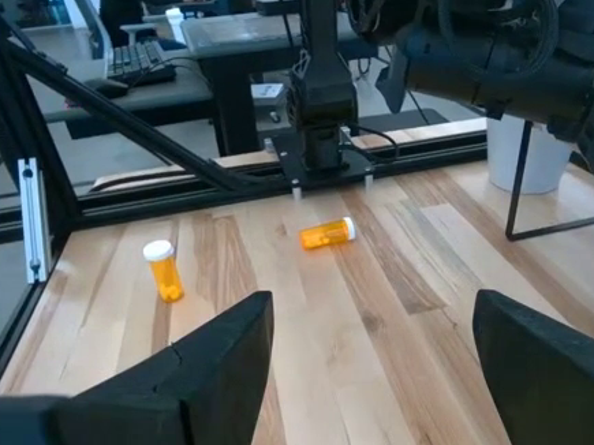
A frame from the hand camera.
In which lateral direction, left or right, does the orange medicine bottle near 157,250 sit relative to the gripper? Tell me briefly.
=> Left, no doubt.
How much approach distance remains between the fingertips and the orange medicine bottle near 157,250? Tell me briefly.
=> The orange medicine bottle near 157,250: 29.6 cm.
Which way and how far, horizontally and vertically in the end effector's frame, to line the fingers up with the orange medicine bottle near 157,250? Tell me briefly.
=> Shift 18.2 cm left and 10.8 cm down.
